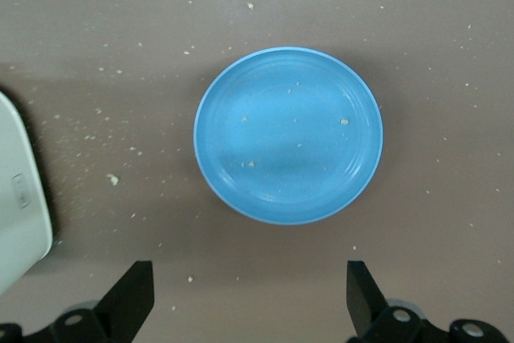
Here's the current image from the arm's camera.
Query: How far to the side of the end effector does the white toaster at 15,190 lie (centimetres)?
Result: It's 26.0cm to the left.
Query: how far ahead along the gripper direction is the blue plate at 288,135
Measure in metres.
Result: 0.205m from the fingertips.
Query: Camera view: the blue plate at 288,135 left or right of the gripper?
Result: My answer: right.
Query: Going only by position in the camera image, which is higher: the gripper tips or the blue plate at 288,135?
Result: The blue plate at 288,135 is higher in the camera image.
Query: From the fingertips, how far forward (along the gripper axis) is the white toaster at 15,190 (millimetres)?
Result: Approximately 177mm.
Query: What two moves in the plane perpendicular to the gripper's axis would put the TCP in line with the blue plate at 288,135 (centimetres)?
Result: The gripper should go 2.8cm to the right and 5.2cm up.
